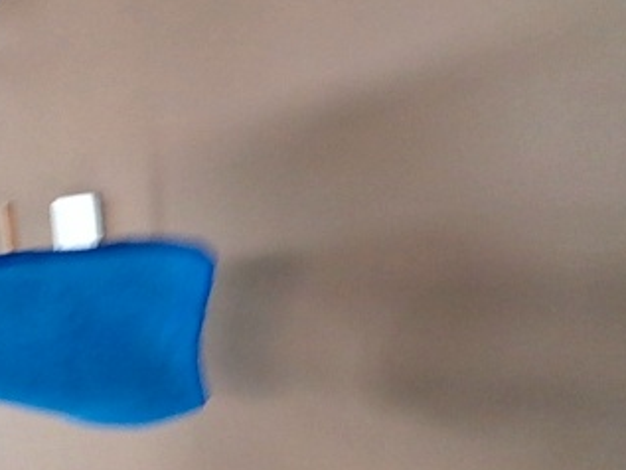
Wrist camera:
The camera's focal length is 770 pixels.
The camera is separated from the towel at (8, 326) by 0.538 meters.
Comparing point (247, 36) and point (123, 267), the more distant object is point (247, 36).
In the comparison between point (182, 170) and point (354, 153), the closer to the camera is point (354, 153).
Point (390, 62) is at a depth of 0.586 meters.
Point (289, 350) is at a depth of 0.691 meters.
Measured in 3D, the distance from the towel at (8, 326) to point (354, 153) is 0.298 meters.
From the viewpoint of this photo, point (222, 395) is 0.768 meters away.
